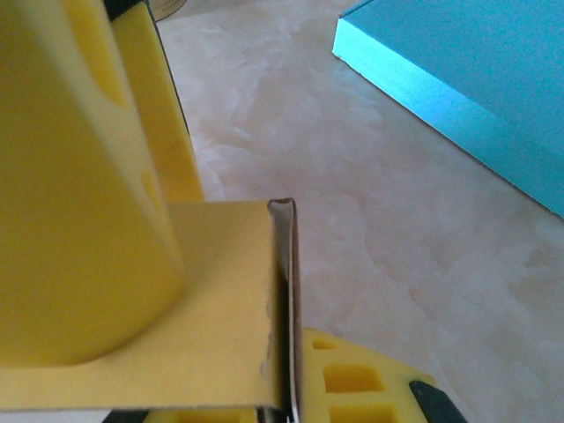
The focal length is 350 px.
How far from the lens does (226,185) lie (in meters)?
0.21

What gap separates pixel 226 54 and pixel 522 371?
27.7cm

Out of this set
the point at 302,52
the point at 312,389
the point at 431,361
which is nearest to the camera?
the point at 312,389

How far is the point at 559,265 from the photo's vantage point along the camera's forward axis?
7.05 inches

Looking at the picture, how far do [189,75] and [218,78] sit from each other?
2.4 cm

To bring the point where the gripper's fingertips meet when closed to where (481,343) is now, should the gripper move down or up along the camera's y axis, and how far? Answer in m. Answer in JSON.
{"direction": "down", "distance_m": 0.025}

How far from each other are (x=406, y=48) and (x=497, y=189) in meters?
0.10

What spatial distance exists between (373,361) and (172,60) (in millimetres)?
274

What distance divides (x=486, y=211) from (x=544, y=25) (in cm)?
13.8

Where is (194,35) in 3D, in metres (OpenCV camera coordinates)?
(-0.073, -0.149, 0.286)

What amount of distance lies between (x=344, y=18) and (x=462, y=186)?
142mm

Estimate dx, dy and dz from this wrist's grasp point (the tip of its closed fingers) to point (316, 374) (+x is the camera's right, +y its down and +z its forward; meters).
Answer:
(0.006, -0.004, -0.026)

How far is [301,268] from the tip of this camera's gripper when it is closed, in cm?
9.2

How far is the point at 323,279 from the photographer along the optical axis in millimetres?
181

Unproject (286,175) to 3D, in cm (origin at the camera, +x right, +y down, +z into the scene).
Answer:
(0.3, -2.4, 21.4)

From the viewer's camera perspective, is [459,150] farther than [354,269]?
Yes

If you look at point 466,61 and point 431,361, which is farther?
point 466,61

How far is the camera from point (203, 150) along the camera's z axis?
227mm

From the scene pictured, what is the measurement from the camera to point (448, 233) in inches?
7.52

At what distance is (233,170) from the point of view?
0.22m

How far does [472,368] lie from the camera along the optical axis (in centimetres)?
15.8

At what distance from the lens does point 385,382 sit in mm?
64

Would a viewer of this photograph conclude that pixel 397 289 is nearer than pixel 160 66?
No

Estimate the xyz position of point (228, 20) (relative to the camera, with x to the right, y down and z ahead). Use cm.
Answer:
(-4.6, -16.6, 29.4)

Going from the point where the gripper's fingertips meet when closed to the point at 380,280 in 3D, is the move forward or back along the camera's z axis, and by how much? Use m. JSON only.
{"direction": "forward", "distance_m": 0.086}

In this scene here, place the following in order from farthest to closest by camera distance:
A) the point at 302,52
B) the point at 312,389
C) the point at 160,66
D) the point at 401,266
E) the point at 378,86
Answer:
the point at 302,52, the point at 378,86, the point at 401,266, the point at 160,66, the point at 312,389

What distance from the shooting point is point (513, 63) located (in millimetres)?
210
